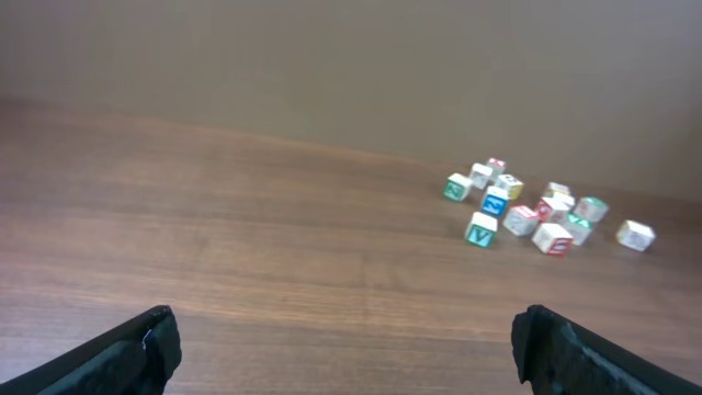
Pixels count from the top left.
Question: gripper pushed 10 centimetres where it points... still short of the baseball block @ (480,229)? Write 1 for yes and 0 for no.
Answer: 1

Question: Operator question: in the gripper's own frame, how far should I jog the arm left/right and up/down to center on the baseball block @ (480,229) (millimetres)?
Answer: You'd move 161 millimetres right and 159 millimetres down.

